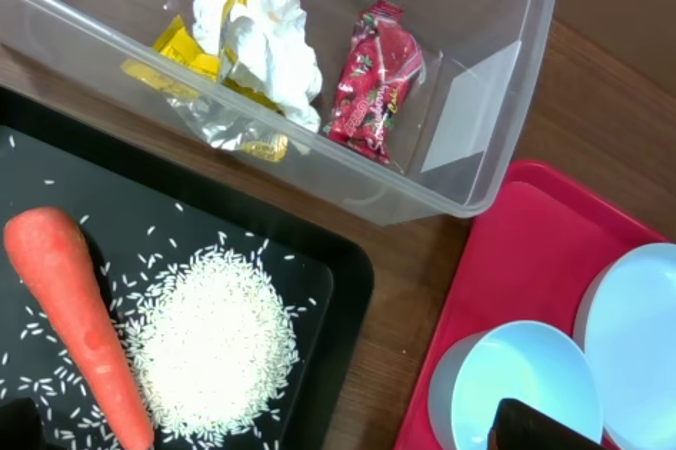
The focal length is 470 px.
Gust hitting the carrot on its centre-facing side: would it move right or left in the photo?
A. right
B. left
B. left
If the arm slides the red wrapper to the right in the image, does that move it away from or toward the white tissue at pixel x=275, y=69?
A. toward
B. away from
B. away from
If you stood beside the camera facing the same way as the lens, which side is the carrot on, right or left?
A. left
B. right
A. left
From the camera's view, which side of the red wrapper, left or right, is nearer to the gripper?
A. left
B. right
A. left
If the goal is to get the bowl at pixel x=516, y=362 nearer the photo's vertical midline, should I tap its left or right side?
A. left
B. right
B. right
